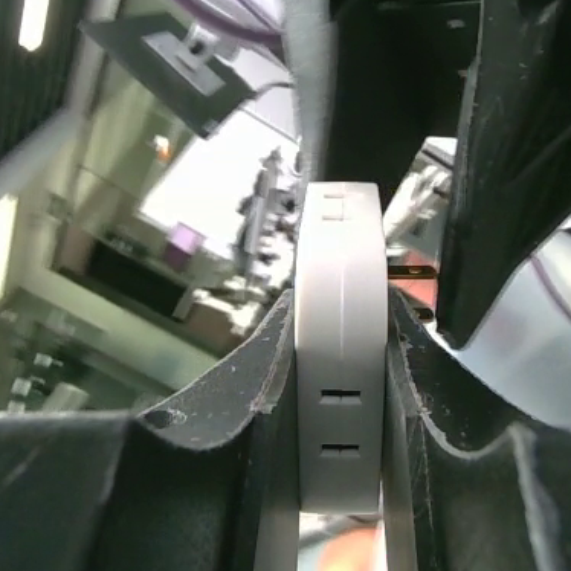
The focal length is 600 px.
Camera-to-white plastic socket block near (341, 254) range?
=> 11.0 cm
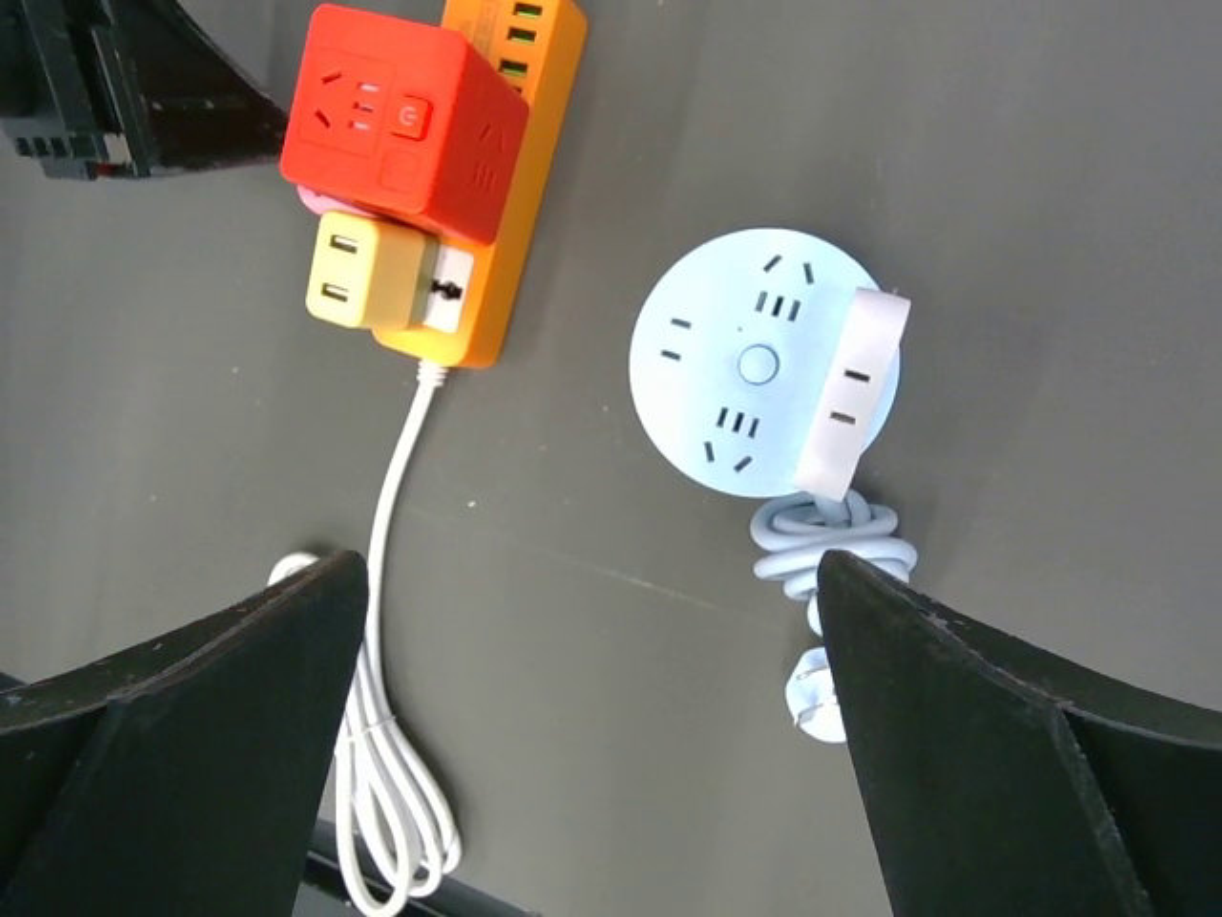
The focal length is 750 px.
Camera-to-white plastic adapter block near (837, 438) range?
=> 22.0 cm
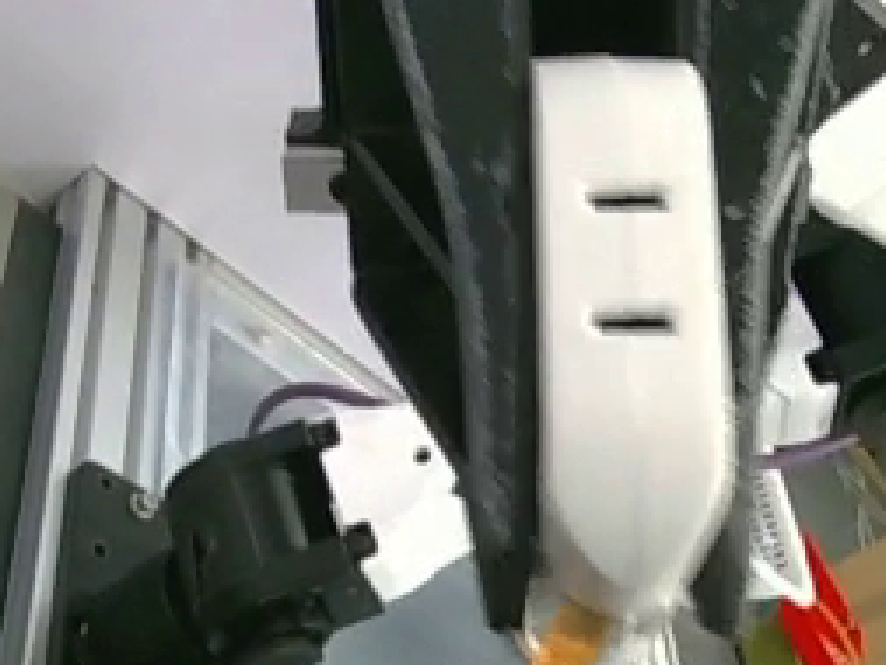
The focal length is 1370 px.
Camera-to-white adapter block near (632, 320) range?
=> 12.4 cm
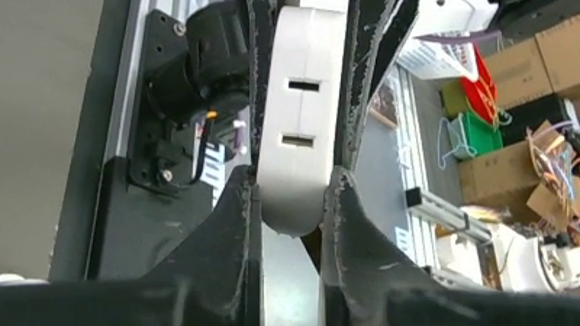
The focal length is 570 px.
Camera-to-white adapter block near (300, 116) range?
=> 13.1 cm
